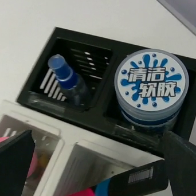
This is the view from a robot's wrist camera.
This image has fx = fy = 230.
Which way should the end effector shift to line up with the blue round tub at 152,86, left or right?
right
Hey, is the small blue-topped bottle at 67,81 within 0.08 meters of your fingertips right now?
nope
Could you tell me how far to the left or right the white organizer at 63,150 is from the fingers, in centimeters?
4 centimeters left
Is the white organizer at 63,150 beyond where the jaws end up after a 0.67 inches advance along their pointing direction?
yep
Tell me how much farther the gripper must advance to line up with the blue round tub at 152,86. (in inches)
2 inches
